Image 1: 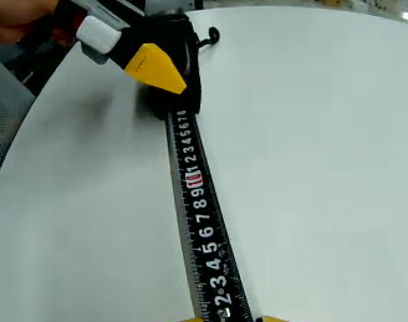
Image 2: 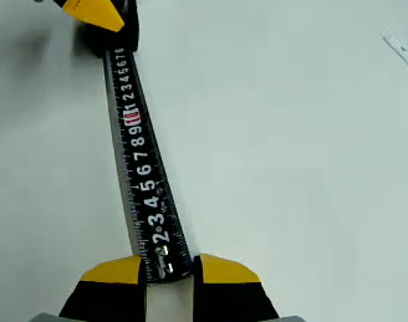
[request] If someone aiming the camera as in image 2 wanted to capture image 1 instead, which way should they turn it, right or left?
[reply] Left.
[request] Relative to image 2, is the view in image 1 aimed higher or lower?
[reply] Higher.
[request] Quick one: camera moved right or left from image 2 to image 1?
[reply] Left.
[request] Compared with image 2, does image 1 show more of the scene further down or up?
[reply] Up.
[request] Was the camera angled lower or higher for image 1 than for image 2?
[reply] Higher.
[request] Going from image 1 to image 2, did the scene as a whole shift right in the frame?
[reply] No.
